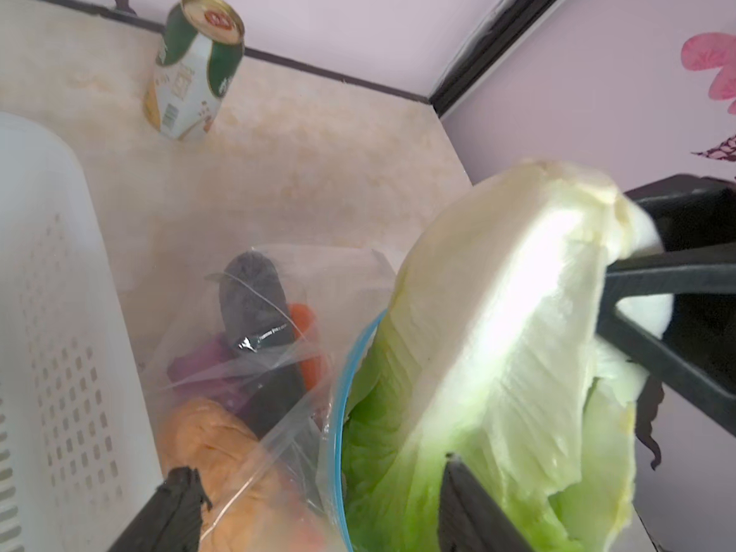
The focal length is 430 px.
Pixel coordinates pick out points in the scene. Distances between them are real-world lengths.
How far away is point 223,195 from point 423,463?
0.33m

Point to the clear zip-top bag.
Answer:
(273,347)

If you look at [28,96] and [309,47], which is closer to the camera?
[28,96]

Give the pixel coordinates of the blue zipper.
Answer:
[337,426]

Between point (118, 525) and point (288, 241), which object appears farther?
point (288, 241)

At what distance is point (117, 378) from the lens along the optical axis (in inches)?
7.38

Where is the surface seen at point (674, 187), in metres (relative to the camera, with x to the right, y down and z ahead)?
(0.123, -0.035, 0.189)

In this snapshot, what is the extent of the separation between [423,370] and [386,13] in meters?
0.61

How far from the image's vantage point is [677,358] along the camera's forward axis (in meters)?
0.16

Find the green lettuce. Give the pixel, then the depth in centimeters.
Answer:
(504, 347), 13.5 centimeters

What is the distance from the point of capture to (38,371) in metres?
0.23

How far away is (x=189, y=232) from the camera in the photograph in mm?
358

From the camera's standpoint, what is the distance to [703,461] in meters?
0.60

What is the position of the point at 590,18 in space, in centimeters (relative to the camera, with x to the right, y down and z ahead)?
(31.9, -35.2, 64.1)

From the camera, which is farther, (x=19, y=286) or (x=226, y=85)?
(x=226, y=85)

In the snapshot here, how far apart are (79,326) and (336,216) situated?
0.32 meters

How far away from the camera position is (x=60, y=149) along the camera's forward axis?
0.692ft

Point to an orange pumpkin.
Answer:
(214,445)

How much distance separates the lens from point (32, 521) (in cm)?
22.0

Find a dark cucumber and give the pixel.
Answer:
(254, 294)

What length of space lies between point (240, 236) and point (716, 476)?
2.094 ft

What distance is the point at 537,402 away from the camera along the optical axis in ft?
0.45
